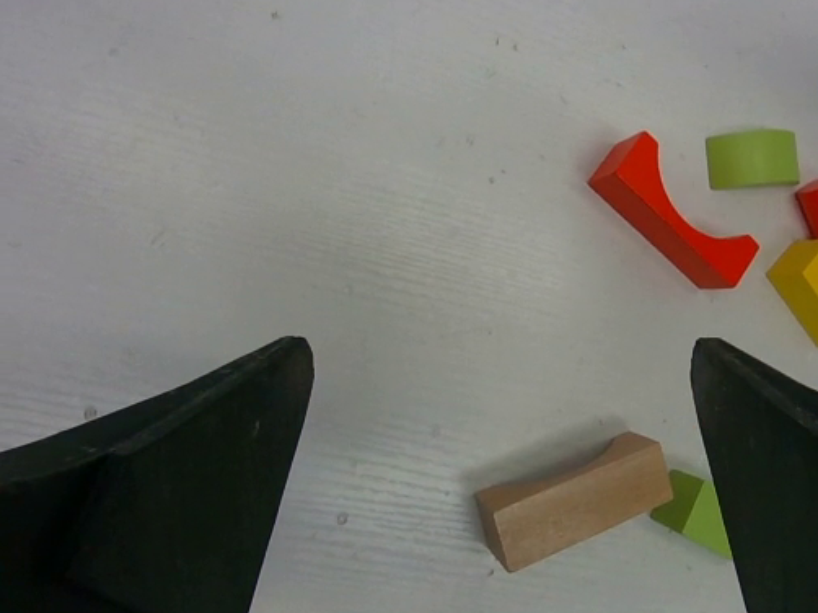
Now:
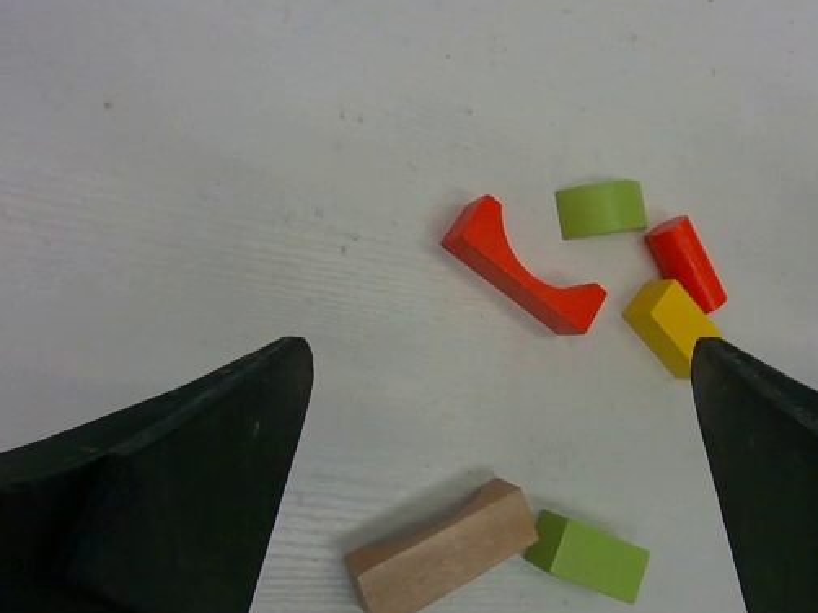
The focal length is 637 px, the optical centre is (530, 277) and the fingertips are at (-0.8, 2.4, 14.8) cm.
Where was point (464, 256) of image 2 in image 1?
[610, 197]
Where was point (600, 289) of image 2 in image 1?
[753, 242]
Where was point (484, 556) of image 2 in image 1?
[617, 509]
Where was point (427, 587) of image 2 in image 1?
[560, 533]
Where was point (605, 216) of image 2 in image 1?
[753, 168]
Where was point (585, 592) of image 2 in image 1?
[713, 559]
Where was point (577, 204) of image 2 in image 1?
[726, 153]
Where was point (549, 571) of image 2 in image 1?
[681, 532]
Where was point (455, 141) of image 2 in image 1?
[607, 76]
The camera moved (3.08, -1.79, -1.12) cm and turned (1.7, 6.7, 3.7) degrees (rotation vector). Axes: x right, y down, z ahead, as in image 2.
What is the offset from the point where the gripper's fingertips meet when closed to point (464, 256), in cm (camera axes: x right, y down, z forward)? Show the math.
Same point in image 1: (610, 197)
Lens distortion: small
With the camera's turn undone = (610, 197) rotated by (-1.7, -6.7, -3.7) degrees = (530, 214)
Shift in x = 530 - 464 = 66 px
Pixels from centre = 530 - 530 = 0 px
Depth = (focal length × move right - pixels from centre × move ahead) / shift = (637 × 3.08 - 0 × (-1.12)) / 66 = (1961.96 - 0) / 66 = 1961.96 / 66 = 29.7 cm
Right of the camera = (x - centre x) × depth / focal length = (464 - 530) × 29.7 / 637 = -3.1 cm
Down from the camera = (y - centre y) × depth / focal length = (256 - 277) × 29.7 / 637 = -1.0 cm
Offset = (right, down, depth) - fingertips = (-3.1, -1.0, 29.7) - (-0.8, 2.4, 14.8) = (-2.3, -3.4, 14.9) cm
Would closing now pinch that exact spot? no
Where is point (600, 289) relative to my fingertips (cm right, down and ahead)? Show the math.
Same point in image 1: (753, 242)
Lens distortion: small
With the camera's turn undone = (753, 242) rotated by (-1.7, -6.7, -3.7) degrees = (670, 250)
Shift in x = 670 - 600 = 70 px
Pixels from centre = 670 - 530 = 140 px
Depth = (focal length × move right - pixels from centre × move ahead) / shift = (637 × 3.08 - 140 × (-1.12)) / 70 = (1961.96 - (-156.8)) / 70 = 2118.76 / 70 = 30.3 cm
Right of the camera = (x - centre x) × depth / focal length = (600 - 530) × 30.3 / 637 = 3.3 cm
Down from the camera = (y - centre y) × depth / focal length = (289 - 277) × 30.3 / 637 = 0.6 cm
Offset = (right, down, depth) - fingertips = (3.3, 0.6, 30.3) - (-0.8, 2.4, 14.8) = (4.1, -1.8, 15.5) cm
Would closing now pinch that exact spot? no
